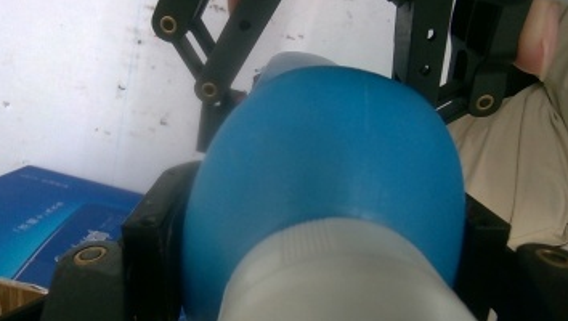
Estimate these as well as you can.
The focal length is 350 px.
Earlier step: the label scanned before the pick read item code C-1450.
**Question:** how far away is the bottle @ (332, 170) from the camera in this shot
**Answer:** 6.7 centimetres.

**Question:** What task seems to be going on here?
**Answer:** A gripper seems to be grasping or handling a bottle.

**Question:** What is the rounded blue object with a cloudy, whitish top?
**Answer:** A plastic bottle

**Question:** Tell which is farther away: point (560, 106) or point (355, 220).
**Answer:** Point (560, 106).

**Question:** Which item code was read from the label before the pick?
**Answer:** The item code read from the label was C-1450.

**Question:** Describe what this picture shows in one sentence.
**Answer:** A blue bottle with a translucent whitish cap is seen up close between black gripper parts, with a white surface, a blue printed package and some beige fabric behind it.

